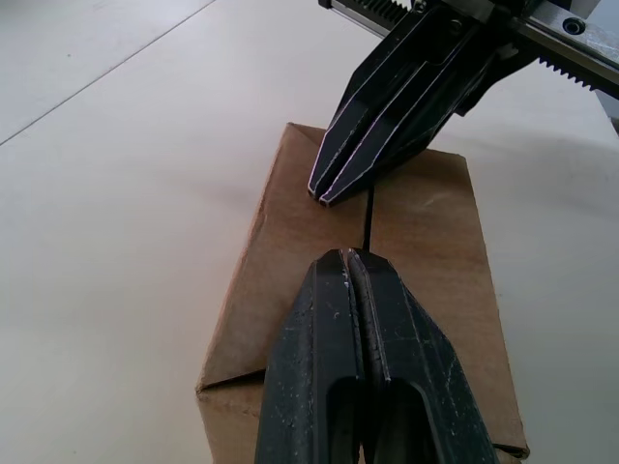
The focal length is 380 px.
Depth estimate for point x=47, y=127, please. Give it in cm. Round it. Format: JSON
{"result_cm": 24}

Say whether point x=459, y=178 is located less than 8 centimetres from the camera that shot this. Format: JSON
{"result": false}

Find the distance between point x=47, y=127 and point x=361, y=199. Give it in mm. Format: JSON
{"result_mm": 226}

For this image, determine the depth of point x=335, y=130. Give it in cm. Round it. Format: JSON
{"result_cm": 12}

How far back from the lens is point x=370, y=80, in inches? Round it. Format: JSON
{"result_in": 5}

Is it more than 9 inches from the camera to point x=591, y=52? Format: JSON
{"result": false}

